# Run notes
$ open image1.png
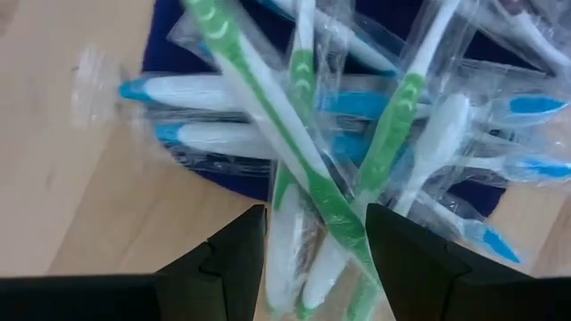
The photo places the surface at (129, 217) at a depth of 12.4 cm.
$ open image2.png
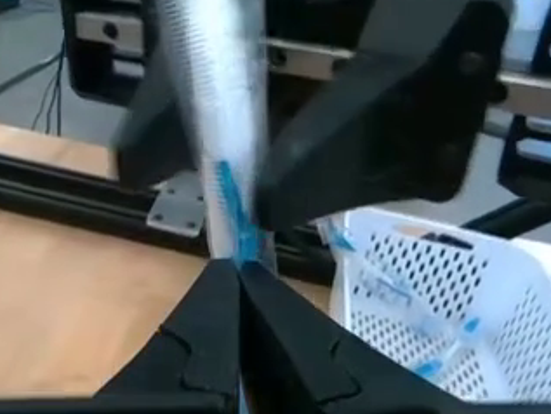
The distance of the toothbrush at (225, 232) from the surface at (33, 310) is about 34.4 cm.
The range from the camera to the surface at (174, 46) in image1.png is 11.8 cm.
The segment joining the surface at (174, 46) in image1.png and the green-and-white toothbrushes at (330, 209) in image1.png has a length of 9.2 cm.
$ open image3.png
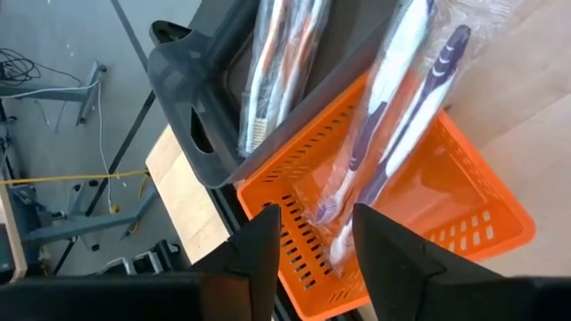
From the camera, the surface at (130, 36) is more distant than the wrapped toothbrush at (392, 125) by 183.4 cm.
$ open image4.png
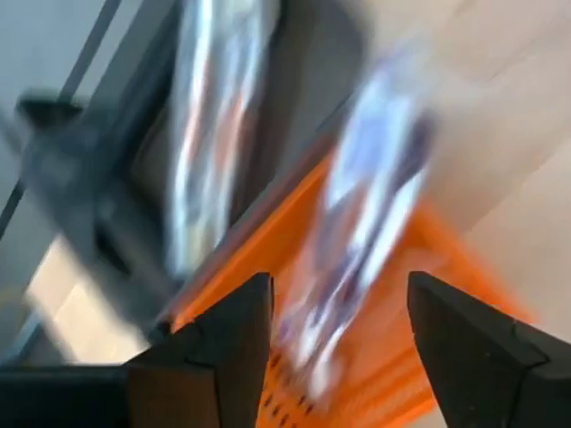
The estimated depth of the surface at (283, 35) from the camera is 23.5 cm.
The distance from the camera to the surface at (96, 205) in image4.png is 25.6 cm.
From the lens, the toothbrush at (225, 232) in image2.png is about 10.8 cm away.
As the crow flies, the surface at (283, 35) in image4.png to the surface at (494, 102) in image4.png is 12.7 cm.
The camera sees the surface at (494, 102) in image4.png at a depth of 18.7 cm.
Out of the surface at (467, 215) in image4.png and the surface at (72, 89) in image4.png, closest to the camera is the surface at (467, 215) in image4.png.
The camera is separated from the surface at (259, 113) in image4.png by 22.4 cm.
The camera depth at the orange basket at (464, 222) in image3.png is 17.5 cm.
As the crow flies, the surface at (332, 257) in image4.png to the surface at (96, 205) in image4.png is 16.5 cm.
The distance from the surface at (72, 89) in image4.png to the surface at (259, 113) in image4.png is 165.5 cm.
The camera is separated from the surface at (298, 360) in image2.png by 7.0 cm.
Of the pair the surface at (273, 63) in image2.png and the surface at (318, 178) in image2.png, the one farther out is the surface at (273, 63) in image2.png.
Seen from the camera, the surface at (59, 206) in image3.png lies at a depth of 286.4 cm.
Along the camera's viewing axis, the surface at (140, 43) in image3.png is 192.2 cm out.
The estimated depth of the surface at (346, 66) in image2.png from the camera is 13.2 cm.
